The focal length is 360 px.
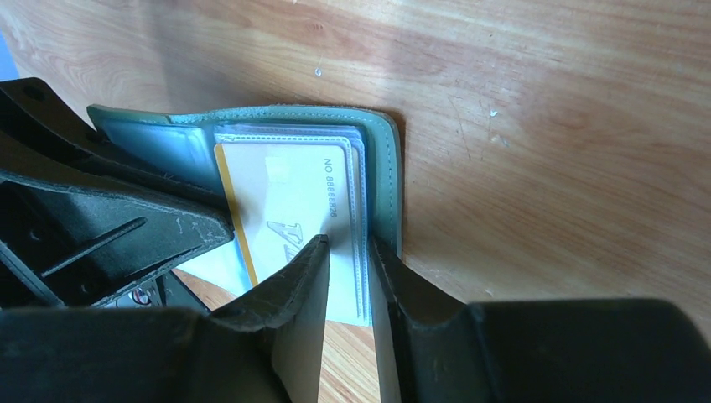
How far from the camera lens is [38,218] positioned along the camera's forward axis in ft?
0.49

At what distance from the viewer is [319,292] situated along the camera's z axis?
0.11 m

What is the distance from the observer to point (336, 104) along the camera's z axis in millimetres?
138

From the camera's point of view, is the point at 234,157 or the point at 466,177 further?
the point at 234,157

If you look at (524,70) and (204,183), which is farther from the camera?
(204,183)

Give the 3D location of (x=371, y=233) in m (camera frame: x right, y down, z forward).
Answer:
(0.008, 0.014, 0.144)

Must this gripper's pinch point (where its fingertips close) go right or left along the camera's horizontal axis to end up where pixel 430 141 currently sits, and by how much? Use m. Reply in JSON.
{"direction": "right", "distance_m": 0.026}

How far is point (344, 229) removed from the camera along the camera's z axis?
0.480ft

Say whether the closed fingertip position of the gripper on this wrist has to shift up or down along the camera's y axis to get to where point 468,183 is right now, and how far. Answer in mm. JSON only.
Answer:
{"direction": "up", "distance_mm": 23}

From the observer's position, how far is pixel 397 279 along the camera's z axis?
9.4 centimetres

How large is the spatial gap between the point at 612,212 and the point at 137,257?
17.5 centimetres

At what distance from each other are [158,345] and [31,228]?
16.3 cm

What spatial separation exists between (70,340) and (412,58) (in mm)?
106

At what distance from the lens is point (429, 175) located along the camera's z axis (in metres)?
0.12

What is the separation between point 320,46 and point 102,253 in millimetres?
130

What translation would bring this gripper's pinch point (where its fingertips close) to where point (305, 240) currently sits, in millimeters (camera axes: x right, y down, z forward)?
(-20, 0, 7)

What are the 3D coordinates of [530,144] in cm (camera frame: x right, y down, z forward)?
(4.9, -1.5, 9.8)

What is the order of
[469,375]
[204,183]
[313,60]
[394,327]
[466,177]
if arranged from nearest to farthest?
[469,375] < [394,327] < [466,177] < [313,60] < [204,183]

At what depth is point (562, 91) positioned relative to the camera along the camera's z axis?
88 millimetres

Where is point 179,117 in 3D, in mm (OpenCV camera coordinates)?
(-73, -35, 151)

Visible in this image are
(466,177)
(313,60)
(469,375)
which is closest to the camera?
(469,375)

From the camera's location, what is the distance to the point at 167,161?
6.32 inches

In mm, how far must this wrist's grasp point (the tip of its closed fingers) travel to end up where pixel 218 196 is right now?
63

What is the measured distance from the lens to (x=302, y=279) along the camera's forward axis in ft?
0.31

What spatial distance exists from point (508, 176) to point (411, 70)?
44mm

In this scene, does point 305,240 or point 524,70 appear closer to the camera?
point 524,70

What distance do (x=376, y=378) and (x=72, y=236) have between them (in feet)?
0.53
